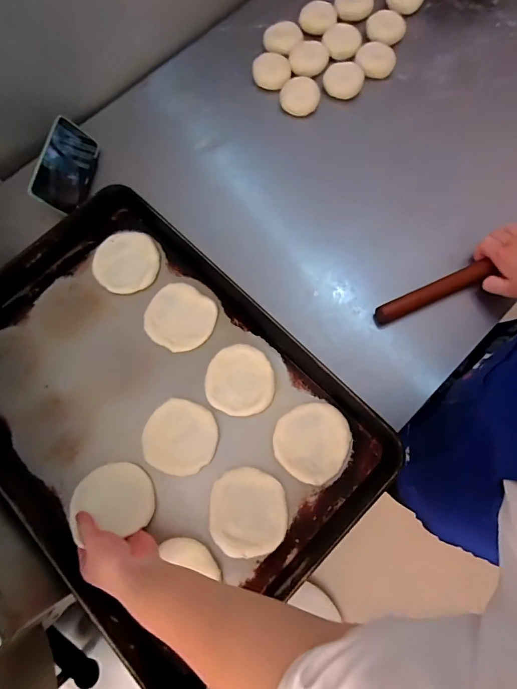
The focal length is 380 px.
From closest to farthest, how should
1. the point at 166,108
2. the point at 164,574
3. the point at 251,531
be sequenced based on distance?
1. the point at 164,574
2. the point at 251,531
3. the point at 166,108

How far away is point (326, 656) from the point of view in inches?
10.09

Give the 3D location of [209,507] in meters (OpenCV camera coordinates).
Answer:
(-0.063, 0.212, 0.490)

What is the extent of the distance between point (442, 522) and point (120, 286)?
1.935ft

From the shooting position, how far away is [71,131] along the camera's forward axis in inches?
26.03

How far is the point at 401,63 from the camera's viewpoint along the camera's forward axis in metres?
0.708

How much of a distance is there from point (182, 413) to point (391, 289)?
0.590 meters

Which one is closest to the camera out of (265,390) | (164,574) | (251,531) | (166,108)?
(164,574)

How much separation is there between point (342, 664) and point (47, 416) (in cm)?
48.2

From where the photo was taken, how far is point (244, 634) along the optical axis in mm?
333

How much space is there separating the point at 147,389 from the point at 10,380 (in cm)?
20.4

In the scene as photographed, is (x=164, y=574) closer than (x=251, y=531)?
Yes

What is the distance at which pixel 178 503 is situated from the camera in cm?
50.1

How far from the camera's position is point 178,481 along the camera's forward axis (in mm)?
507

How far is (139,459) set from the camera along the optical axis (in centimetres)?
52.6

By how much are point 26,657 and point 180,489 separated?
22.2 cm

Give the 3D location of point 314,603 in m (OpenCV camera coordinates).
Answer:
(0.160, 0.733, 1.069)

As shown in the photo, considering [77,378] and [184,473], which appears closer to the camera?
[184,473]

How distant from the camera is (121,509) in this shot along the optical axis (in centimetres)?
49.4

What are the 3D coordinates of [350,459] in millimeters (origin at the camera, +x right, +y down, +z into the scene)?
(124, 156, 511)

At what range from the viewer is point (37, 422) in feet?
1.793

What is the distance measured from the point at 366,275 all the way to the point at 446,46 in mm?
454

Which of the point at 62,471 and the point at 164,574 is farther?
the point at 62,471
